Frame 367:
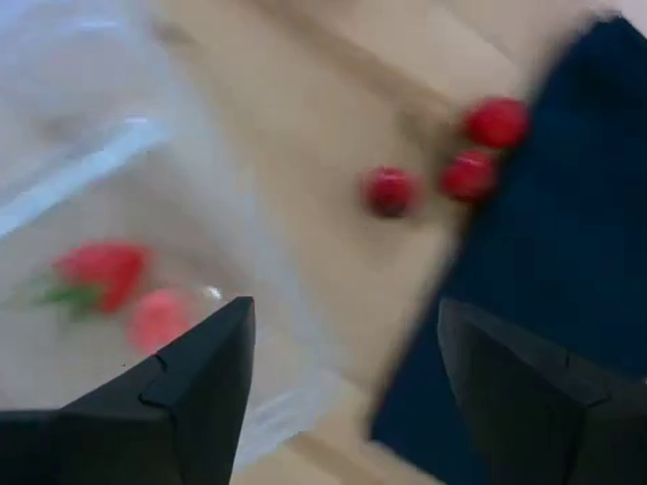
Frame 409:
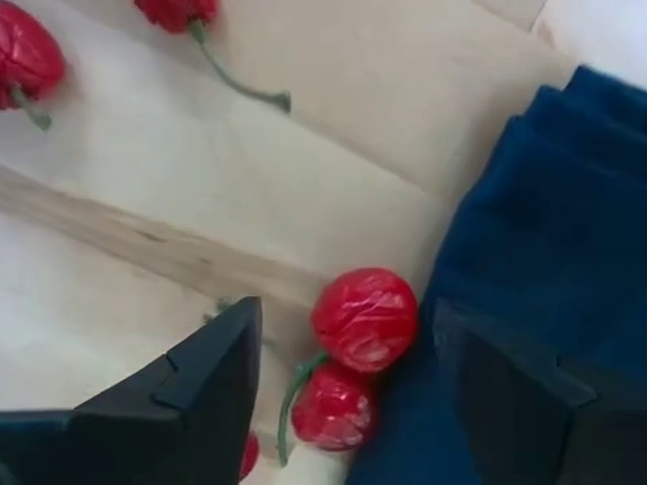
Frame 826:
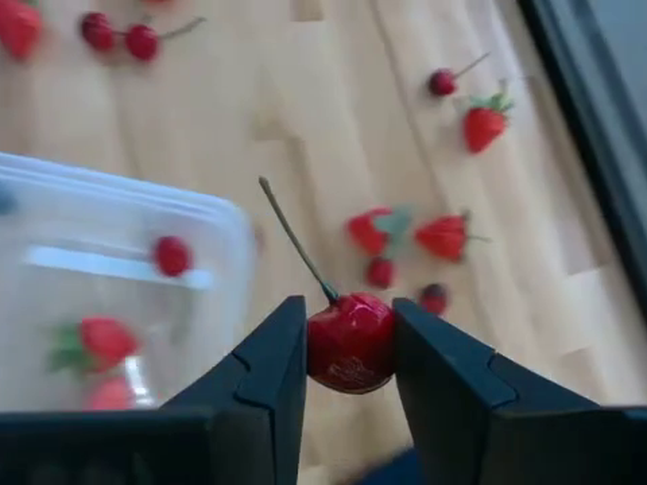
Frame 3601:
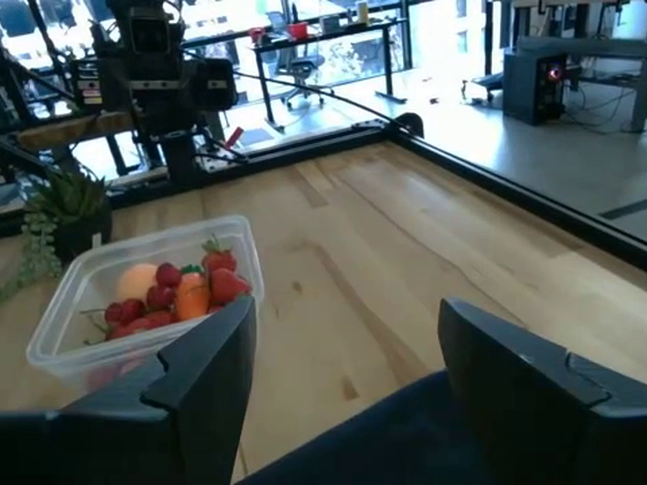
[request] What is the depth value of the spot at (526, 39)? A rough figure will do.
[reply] About 348 cm from the camera.
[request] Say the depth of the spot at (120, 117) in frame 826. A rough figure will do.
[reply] Depth: 31 cm.
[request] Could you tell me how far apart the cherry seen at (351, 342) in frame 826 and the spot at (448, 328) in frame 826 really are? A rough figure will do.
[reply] I get 2 cm.
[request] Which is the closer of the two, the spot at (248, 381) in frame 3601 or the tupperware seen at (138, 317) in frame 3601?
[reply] Pretty sure it's the spot at (248, 381) in frame 3601.
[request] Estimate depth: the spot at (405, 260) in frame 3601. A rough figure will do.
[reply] Depth: 45 cm.
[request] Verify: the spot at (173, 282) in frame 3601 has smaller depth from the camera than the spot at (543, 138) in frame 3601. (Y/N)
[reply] Y
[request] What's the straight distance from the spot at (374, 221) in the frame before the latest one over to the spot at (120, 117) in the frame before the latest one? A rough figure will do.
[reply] It comes to 19 cm.
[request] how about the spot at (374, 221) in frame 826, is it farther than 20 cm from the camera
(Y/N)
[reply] Y
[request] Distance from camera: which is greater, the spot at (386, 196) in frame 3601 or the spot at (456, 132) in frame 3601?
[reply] That would be the spot at (456, 132) in frame 3601.
